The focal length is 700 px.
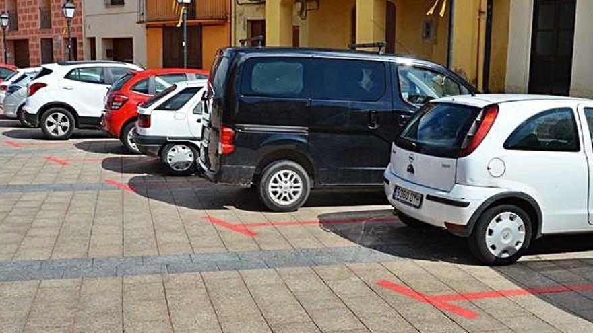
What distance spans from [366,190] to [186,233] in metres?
3.38

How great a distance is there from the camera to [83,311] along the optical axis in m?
5.14

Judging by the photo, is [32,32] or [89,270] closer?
[89,270]

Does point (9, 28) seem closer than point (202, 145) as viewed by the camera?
No

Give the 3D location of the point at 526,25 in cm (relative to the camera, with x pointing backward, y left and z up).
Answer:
(-1466, -481, 296)

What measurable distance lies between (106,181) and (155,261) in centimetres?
454

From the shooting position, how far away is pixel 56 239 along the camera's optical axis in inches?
282

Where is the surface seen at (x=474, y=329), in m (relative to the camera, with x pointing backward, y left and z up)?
(-4.89, -1.24, -1.14)

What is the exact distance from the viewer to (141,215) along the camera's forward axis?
8.32 meters

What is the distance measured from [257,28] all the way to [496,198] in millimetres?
19227

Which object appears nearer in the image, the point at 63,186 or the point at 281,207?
the point at 281,207

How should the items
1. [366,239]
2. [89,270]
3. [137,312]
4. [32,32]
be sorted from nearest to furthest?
[137,312] < [89,270] < [366,239] < [32,32]

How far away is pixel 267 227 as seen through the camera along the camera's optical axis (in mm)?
7855

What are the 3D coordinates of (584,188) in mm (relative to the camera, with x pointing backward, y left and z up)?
(-6508, -2675, -206)

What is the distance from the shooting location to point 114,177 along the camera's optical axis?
11016 millimetres

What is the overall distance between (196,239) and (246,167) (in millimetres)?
1455

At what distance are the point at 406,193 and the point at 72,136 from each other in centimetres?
1145

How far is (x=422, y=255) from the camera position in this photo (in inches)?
266

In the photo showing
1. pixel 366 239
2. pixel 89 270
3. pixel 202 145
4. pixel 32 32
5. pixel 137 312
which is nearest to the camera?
pixel 137 312

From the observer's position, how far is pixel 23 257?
6.51 metres

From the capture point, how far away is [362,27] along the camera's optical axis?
17906 millimetres

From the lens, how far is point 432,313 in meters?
5.20

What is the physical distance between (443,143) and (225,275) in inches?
92.0
